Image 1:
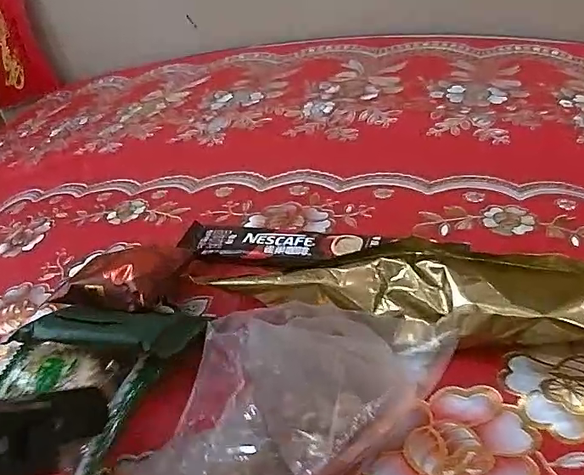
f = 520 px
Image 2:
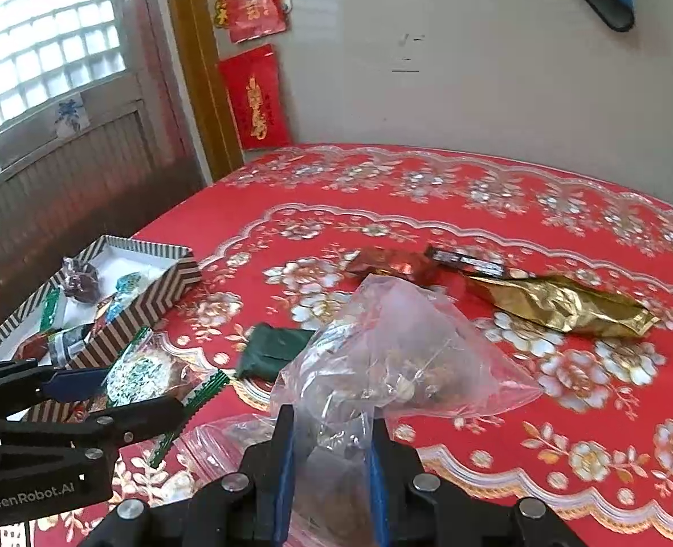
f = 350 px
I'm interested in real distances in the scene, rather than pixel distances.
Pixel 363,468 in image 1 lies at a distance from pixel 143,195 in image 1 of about 25.4 cm.
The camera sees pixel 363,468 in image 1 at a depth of 16.0 cm.
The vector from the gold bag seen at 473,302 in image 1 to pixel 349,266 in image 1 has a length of 4.9 cm.
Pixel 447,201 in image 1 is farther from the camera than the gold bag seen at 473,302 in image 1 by 9.4 cm.
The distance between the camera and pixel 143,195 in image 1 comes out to 35.3 cm.
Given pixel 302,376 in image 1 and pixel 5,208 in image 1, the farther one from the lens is pixel 5,208 in image 1.
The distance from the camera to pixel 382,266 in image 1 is 20.0 cm.
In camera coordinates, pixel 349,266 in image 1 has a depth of 20.1 cm.
